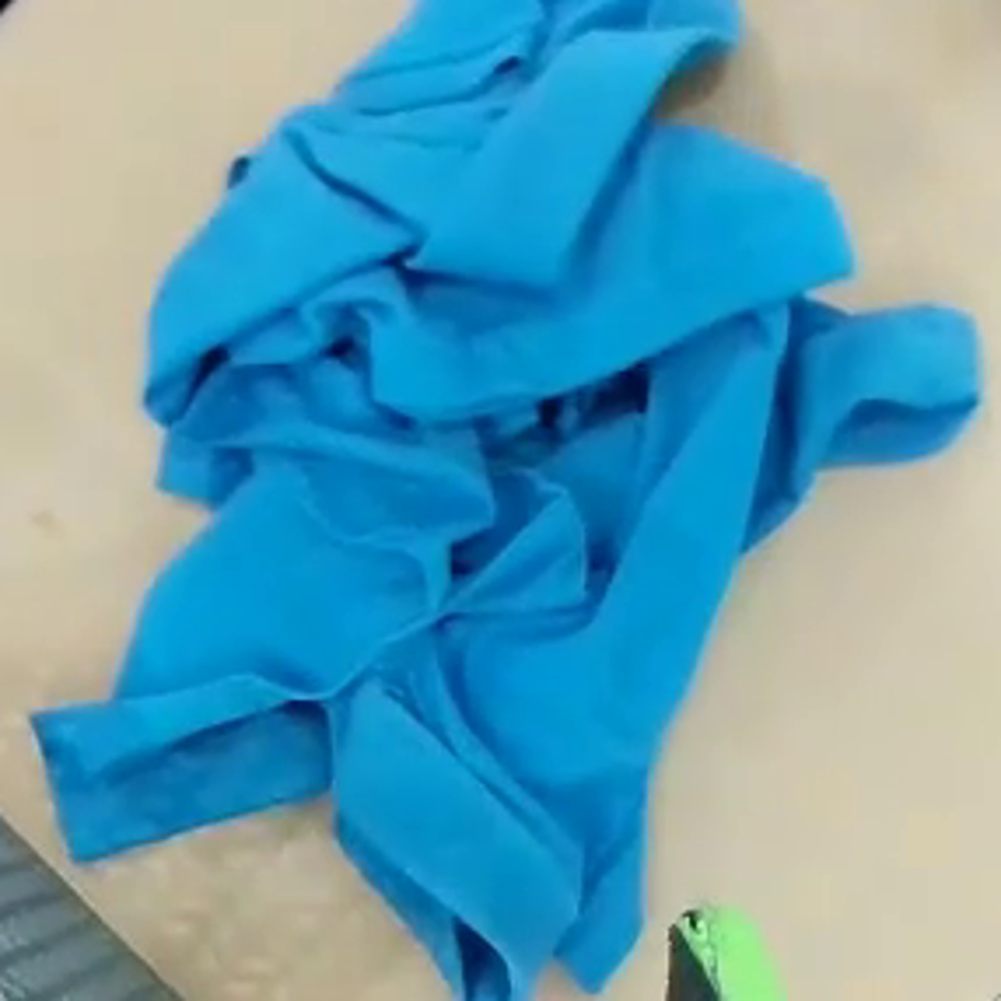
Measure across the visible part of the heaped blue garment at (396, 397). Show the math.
Real size ≈ 21.3 cm
Opposite edges: (180, 260), (718, 602)
Size in pixels = √((718 − 180)² + (602 − 260)²) = 638 px
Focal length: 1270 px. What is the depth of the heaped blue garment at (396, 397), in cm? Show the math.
Depth = focal length × real size / size in pixels = 1270 × 21.3 / 638 = 42.4 cm
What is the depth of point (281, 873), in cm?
47.7
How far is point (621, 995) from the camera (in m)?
0.458
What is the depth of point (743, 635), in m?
0.461
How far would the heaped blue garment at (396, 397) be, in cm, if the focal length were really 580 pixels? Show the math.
Depth = focal length × real size / size in pixels = 580 × 21.3 / 638 = 19.4 cm
